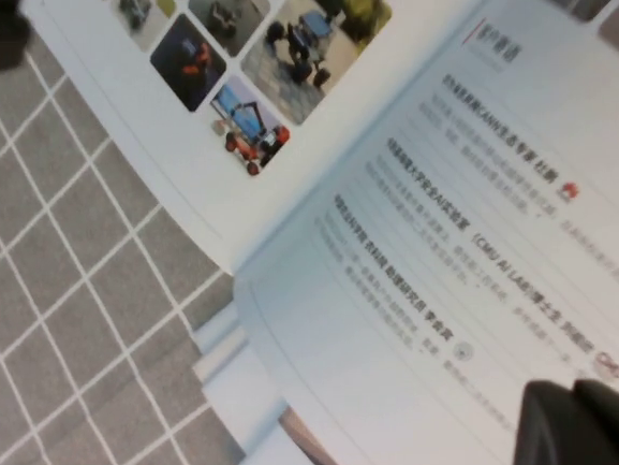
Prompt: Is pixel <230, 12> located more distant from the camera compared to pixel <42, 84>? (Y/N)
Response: N

